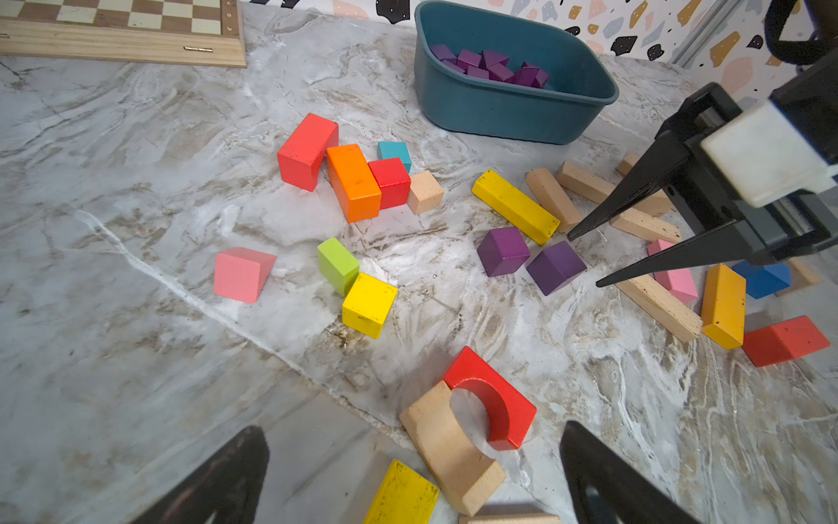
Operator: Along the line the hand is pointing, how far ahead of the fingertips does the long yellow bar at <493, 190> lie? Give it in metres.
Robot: 0.238 m.
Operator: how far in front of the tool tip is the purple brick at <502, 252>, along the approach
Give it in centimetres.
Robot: 15.9 cm.
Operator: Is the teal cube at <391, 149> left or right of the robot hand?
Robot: Left.
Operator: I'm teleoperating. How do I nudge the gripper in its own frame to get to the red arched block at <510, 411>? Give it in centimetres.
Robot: 5.9 cm to the right / 6.6 cm down / 6.3 cm forward.
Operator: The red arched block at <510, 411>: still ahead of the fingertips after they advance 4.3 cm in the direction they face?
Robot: Yes.
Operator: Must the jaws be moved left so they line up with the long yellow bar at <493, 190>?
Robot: No.
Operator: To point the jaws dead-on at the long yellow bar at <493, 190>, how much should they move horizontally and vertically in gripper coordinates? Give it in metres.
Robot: 0.080 m to the right / 0.023 m up.
